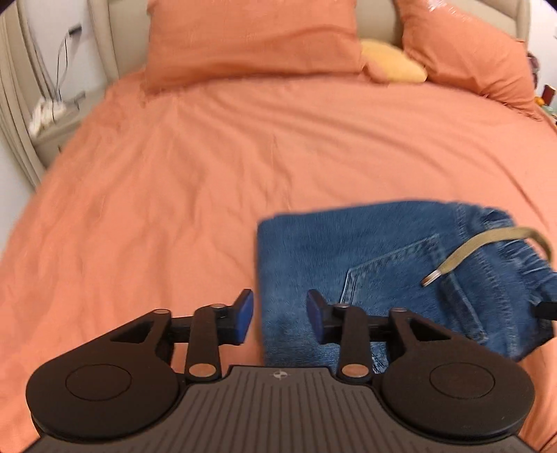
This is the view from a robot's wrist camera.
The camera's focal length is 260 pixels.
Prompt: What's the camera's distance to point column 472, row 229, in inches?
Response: Depth: 9.3 in.

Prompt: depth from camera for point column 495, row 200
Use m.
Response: It's about 0.324 m away.

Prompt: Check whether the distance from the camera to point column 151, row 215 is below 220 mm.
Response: no

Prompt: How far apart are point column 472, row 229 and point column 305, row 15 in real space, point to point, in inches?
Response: Estimated: 25.0 in.

